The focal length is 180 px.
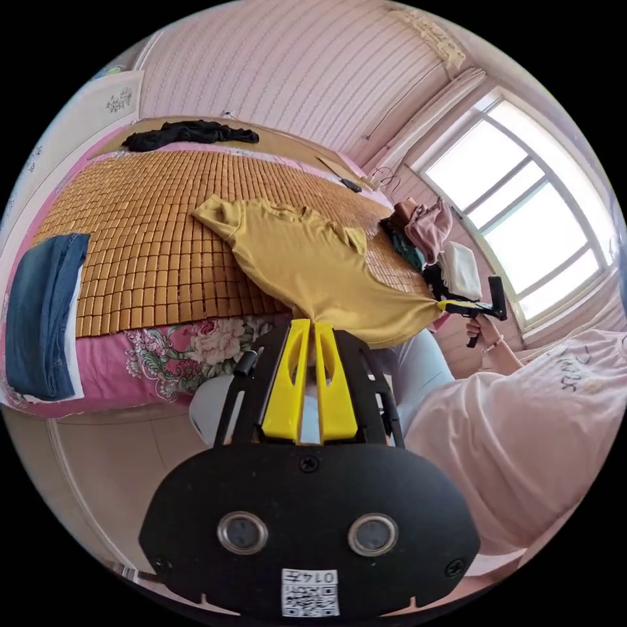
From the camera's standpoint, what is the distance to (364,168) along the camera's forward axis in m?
1.73

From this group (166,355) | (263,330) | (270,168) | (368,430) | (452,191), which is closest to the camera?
(368,430)

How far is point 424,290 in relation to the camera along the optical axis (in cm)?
84.2

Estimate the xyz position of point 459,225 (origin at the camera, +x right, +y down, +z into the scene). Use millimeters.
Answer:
(1407, -921, 1357)

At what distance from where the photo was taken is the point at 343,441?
6.0cm

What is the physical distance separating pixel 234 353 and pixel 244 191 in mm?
533

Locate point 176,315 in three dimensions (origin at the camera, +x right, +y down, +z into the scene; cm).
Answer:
(-25.2, -0.6, 27.2)

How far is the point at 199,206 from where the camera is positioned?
0.37m

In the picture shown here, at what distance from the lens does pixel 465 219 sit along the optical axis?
1339 millimetres

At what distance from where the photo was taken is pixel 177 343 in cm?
25.9

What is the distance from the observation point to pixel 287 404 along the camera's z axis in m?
0.07

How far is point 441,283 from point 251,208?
0.92 metres

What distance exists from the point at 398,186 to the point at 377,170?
30.5 centimetres

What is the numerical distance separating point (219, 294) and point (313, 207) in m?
0.54

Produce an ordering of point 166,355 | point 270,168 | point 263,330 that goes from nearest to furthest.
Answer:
point 166,355 → point 263,330 → point 270,168

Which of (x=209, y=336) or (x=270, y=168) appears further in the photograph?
(x=270, y=168)

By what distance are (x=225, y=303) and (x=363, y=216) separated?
84.8 cm

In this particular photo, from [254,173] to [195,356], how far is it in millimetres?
723

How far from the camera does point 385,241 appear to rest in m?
0.85

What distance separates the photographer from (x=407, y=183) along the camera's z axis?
1628 millimetres

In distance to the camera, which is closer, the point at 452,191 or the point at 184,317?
the point at 184,317

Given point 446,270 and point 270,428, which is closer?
point 270,428

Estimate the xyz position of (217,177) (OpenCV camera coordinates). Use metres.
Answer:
(-0.344, -0.484, 0.462)
